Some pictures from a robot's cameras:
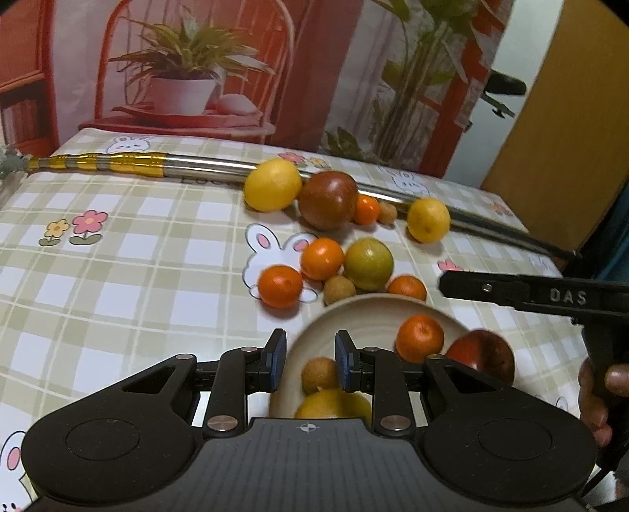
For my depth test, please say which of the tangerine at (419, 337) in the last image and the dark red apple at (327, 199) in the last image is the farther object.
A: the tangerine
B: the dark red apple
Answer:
B
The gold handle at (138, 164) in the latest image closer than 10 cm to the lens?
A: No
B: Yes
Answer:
A
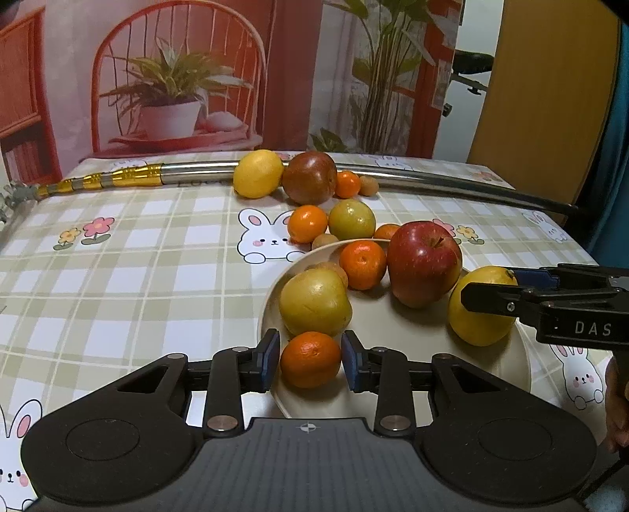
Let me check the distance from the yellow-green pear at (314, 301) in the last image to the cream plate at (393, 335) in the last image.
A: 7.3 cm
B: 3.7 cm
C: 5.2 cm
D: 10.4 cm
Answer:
A
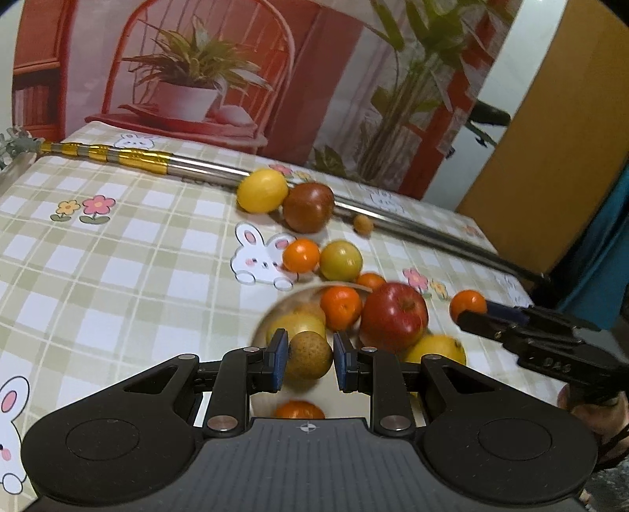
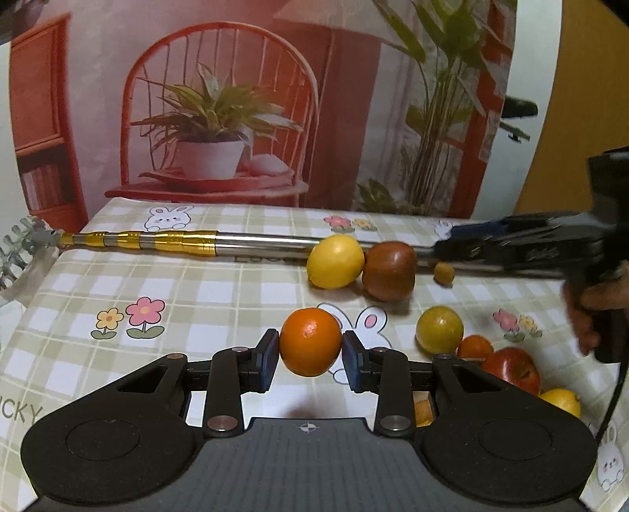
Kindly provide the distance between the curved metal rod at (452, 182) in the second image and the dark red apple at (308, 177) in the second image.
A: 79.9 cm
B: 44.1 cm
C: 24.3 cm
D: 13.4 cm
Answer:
C
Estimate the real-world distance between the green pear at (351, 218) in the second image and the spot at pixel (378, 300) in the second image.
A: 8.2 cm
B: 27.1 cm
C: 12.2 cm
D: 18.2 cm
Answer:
A
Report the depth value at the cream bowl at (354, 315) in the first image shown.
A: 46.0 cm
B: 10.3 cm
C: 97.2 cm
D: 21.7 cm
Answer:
D
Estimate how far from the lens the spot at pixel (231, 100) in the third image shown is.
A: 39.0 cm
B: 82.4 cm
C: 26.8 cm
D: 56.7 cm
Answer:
D
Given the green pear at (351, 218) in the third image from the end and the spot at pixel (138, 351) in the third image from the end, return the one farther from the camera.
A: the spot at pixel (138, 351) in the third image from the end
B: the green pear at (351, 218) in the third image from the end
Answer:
B
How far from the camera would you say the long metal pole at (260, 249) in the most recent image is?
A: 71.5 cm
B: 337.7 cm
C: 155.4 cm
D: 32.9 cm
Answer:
D
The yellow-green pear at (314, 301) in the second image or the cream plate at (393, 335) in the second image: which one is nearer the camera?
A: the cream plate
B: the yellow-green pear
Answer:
B
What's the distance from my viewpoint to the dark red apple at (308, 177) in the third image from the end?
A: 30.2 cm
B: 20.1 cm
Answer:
A
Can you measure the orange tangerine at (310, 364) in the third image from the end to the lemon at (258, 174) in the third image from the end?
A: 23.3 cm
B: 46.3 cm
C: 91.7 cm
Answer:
A
